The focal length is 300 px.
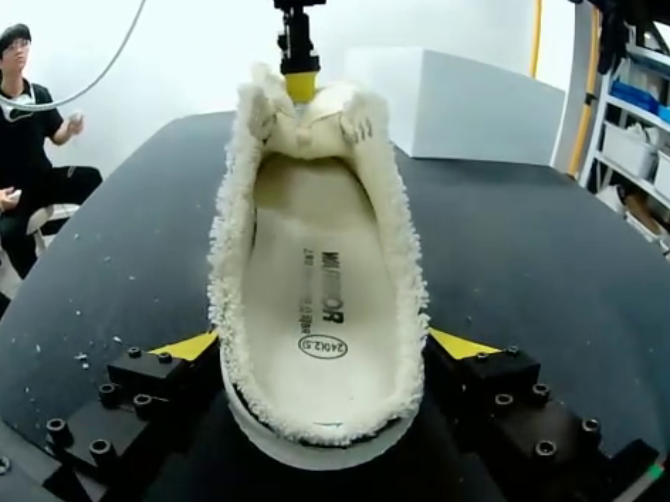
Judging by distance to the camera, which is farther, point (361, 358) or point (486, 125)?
point (486, 125)

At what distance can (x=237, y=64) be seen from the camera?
3.844 ft

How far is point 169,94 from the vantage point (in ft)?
3.835

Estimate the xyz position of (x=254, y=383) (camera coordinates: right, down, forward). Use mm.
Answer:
(-23, 39, 79)

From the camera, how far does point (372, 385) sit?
0.090 metres

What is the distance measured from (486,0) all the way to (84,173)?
2.224 metres

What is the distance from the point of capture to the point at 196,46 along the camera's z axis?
1.054 metres

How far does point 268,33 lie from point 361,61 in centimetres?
97.3

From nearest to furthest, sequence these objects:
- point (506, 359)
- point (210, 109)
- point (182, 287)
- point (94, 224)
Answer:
1. point (506, 359)
2. point (182, 287)
3. point (94, 224)
4. point (210, 109)

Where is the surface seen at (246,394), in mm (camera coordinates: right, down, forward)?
(-25, 42, 77)

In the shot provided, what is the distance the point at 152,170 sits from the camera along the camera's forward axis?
0.300 metres

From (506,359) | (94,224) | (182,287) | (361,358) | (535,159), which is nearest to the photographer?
(506,359)

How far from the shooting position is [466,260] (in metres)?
0.194

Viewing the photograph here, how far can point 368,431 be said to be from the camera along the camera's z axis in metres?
0.075

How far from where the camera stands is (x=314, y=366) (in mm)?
97

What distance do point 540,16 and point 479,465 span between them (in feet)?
5.240

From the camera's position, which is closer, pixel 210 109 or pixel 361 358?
pixel 361 358

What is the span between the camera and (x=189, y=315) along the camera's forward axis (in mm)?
141

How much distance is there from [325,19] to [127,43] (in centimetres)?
101.1

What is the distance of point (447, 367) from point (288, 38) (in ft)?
0.634

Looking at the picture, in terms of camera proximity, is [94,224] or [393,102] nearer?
[94,224]

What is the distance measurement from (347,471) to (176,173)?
319 mm

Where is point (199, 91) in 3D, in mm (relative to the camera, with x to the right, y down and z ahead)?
(-663, -772, 1207)
